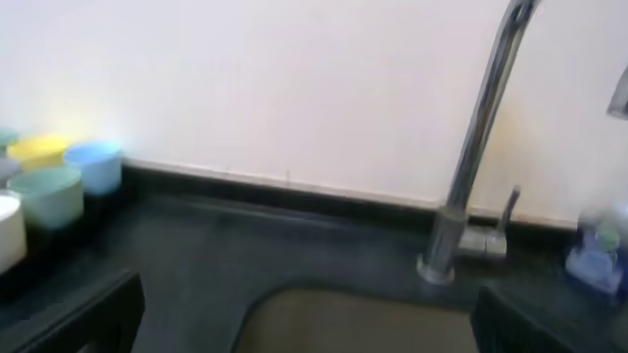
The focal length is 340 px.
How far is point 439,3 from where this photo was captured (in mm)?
430

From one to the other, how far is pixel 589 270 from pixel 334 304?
329 millimetres

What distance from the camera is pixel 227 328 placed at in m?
0.339

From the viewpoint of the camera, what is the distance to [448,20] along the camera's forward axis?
1.432 ft

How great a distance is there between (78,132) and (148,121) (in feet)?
0.447

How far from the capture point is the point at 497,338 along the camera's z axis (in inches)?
3.34

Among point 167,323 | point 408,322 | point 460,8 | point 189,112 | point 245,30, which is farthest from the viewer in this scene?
point 189,112

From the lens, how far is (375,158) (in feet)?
1.716

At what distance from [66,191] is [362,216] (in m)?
0.398

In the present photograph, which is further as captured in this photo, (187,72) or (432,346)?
(187,72)

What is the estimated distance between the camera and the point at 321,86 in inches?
19.36

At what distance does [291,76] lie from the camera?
0.492 metres

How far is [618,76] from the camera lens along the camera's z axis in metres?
0.441

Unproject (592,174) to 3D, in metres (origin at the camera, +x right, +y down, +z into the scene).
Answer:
(0.404, -0.002, 0.494)

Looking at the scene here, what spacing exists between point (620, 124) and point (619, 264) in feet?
0.622

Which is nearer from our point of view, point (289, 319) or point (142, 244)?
point (289, 319)

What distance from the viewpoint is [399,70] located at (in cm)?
46.9

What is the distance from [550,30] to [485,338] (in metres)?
0.480

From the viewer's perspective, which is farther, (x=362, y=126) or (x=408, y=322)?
(x=362, y=126)

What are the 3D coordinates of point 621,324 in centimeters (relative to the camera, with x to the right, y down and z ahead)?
(34.8, 16.8, 38.7)

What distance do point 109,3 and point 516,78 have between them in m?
0.578

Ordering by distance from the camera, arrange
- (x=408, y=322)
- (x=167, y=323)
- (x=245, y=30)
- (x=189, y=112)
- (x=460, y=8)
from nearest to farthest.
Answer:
1. (x=167, y=323)
2. (x=408, y=322)
3. (x=460, y=8)
4. (x=245, y=30)
5. (x=189, y=112)

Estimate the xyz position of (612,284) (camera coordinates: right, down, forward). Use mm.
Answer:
(365, 133, 415)
